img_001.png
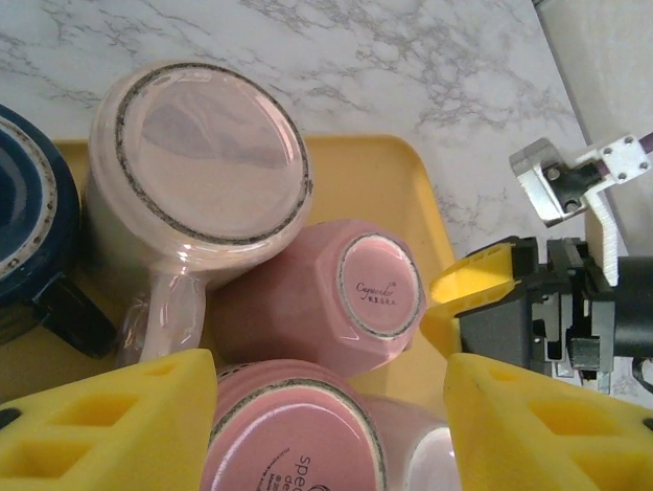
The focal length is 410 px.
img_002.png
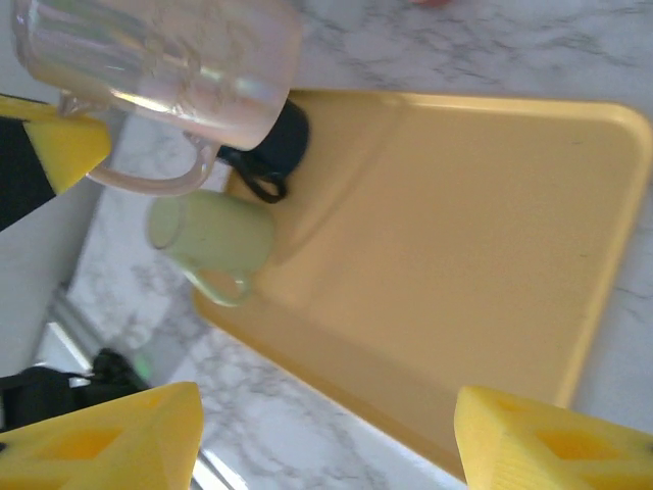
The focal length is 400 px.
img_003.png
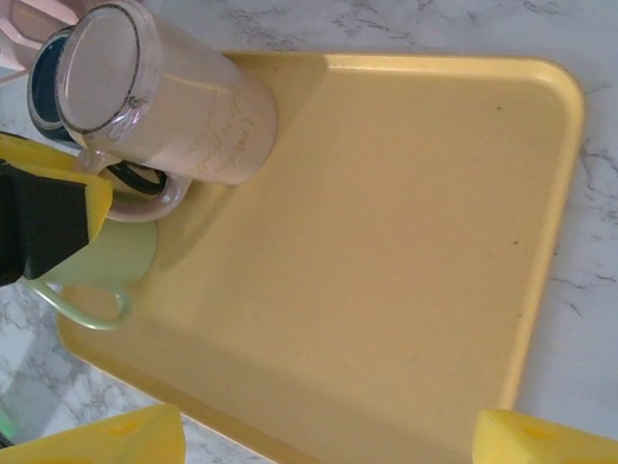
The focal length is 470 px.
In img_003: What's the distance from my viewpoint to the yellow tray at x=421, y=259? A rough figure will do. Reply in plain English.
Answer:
0.28m from the camera.
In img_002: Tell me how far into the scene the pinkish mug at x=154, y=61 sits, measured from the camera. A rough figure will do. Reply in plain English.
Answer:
0.18m.
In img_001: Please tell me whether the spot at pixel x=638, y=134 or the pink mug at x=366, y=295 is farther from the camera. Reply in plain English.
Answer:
The farther one is the spot at pixel x=638, y=134.
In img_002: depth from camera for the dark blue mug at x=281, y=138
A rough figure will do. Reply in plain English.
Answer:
Around 0.38m.
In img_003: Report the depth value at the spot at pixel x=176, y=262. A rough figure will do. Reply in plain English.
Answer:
I'd estimate 0.37m.
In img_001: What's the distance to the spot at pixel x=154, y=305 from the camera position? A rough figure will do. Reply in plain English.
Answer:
Around 0.14m.
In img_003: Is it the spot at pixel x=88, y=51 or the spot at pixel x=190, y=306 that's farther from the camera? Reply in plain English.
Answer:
The spot at pixel x=190, y=306.
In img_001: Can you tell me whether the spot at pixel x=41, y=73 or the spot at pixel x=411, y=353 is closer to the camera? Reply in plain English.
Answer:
The nearer one is the spot at pixel x=41, y=73.
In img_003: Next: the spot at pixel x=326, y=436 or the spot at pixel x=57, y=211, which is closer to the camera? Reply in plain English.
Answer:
The spot at pixel x=57, y=211 is closer to the camera.
